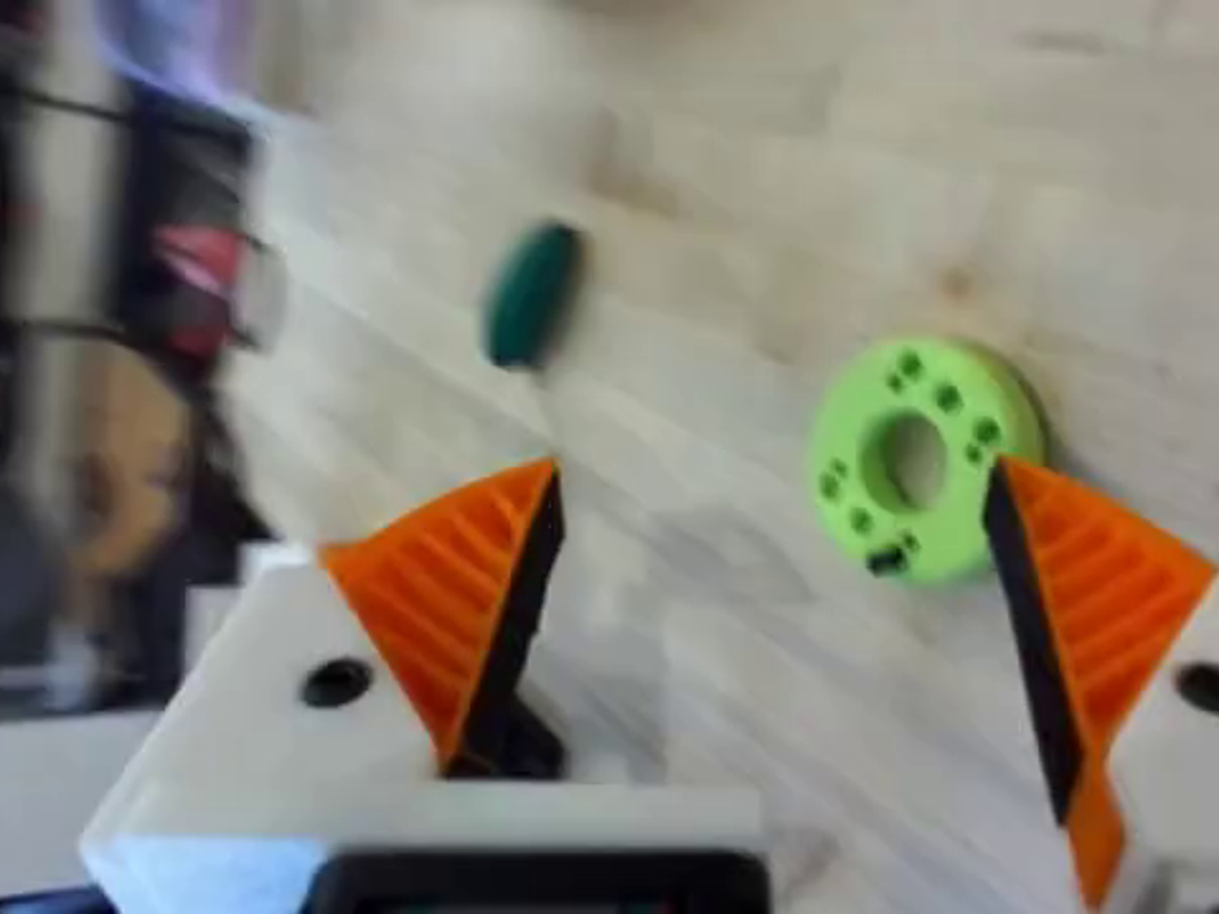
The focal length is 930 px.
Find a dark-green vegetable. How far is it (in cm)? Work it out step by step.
Position in the image: (532, 290)
Edge pixels: (505, 366), (560, 221)
Size in pixels = √((560 - 505)² + (366 - 221)²) = 155 px
Real size ≈ 8.4 cm
Depth = focal length × real size / size in pixels = 930 × 8.4 / 155 = 50.4 cm
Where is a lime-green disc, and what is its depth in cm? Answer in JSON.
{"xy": [918, 458], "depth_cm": 34.6}
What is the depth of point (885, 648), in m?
0.358
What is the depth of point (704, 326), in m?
0.429
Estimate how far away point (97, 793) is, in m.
0.315
